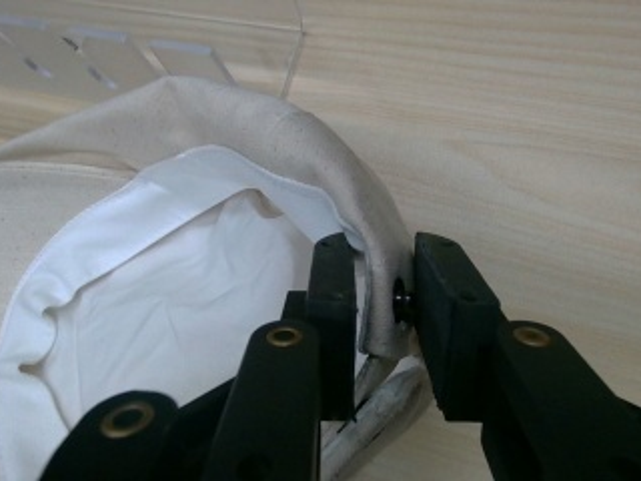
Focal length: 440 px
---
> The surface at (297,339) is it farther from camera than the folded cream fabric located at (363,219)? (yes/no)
no
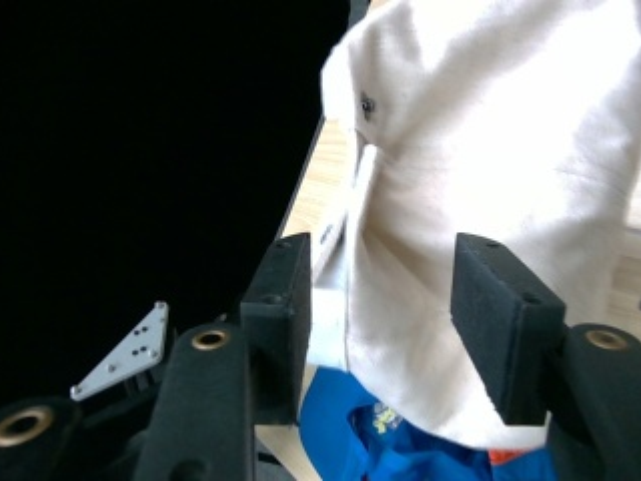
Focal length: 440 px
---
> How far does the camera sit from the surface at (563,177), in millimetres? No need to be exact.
149 mm
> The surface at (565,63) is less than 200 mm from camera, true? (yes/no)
yes
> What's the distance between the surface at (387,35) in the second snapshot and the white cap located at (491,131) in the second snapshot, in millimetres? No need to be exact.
52 mm
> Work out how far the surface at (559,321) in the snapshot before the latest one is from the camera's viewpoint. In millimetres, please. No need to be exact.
176 mm
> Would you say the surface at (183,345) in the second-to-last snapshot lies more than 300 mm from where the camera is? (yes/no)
no
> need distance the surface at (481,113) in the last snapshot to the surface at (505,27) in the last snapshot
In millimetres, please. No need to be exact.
29 mm
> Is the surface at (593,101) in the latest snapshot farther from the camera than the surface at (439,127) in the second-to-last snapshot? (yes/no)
no
